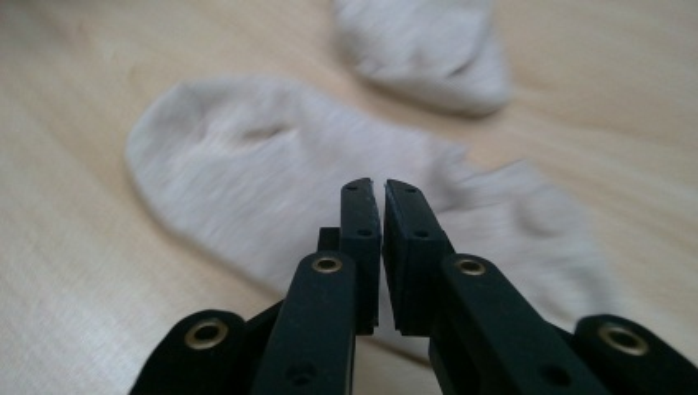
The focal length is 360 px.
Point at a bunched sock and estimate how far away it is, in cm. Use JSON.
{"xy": [420, 50], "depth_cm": 16.3}
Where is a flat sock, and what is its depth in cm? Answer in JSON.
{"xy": [247, 163], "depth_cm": 14.0}
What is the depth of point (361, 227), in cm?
8.1
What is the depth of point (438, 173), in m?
0.147
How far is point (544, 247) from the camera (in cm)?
13.2
